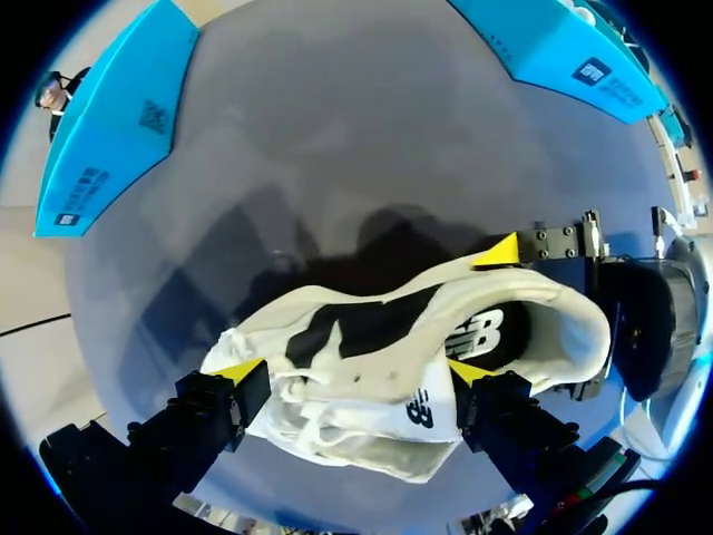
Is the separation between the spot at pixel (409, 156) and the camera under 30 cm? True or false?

true

